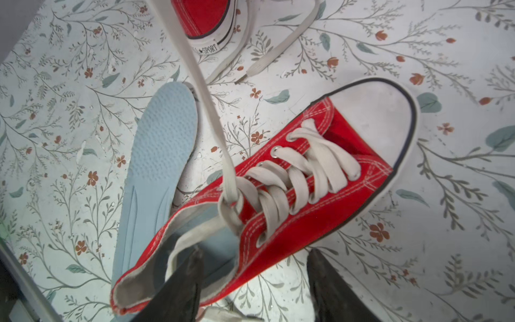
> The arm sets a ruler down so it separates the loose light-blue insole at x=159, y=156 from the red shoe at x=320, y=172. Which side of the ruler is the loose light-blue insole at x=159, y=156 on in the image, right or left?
Left
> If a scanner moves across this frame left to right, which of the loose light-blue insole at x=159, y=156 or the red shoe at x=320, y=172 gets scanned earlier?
The loose light-blue insole
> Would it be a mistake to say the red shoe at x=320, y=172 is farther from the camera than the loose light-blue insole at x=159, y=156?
Yes
